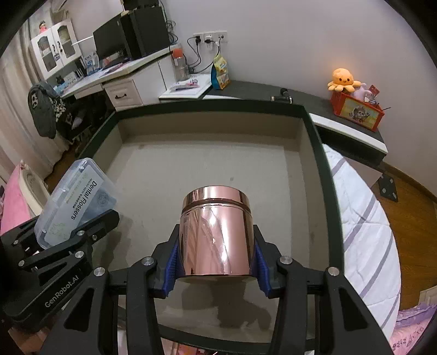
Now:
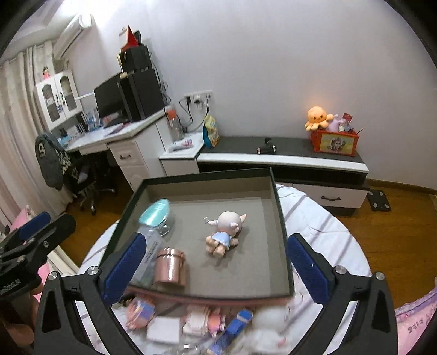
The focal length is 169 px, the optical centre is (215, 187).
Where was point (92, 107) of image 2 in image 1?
[92, 50]
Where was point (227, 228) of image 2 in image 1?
hidden
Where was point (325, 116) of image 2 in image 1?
[352, 81]
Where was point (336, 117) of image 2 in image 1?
[363, 86]
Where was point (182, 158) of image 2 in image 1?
[184, 98]
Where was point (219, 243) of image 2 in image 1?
hidden
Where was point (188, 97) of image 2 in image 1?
[197, 36]
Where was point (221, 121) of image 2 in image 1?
[233, 65]
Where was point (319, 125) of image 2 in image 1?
[345, 88]
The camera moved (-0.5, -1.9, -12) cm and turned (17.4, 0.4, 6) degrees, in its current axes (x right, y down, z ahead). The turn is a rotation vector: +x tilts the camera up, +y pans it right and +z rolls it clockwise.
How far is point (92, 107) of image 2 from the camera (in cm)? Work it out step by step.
In image 1: (92, 50)
Lens distortion: too large to triangulate
Depth ~ 152.2 cm
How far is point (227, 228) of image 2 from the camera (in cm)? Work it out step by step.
In image 1: hidden, so can't triangulate
Depth ~ 25.2 cm
